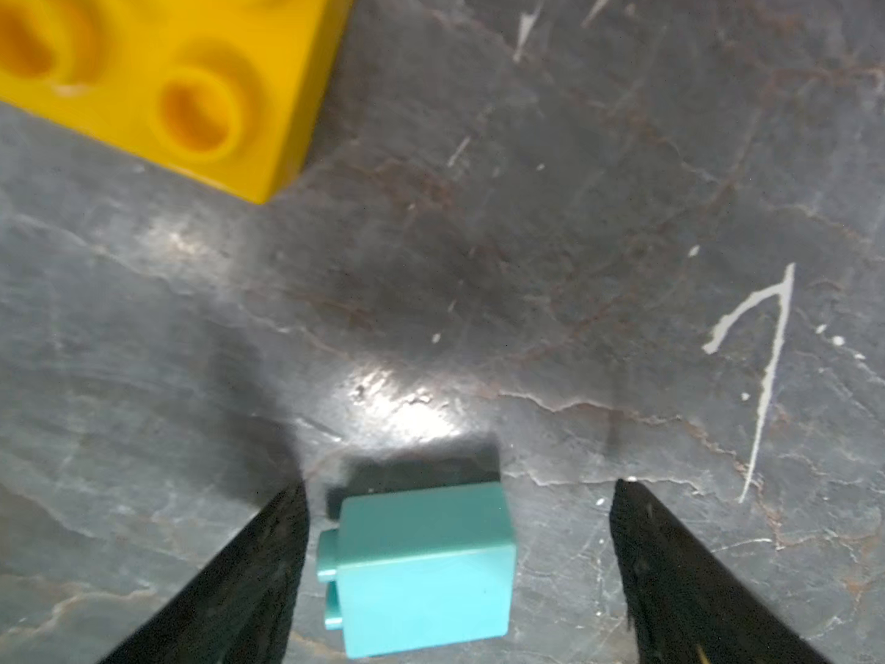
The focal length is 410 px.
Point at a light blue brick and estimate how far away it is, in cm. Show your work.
Pixel: (421, 564)
Endpoints: (324, 582), (515, 555)
Apparent size = √((515 - 324)² + (582 - 555)²) = 193 px
Real size ≈ 4.1 cm
Distance from the camera = focal length × real size / apparent size = 410 × 4.1 / 193 = 8.7 cm
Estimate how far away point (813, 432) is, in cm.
11.2
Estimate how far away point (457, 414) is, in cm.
9.3
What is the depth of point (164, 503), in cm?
9.0
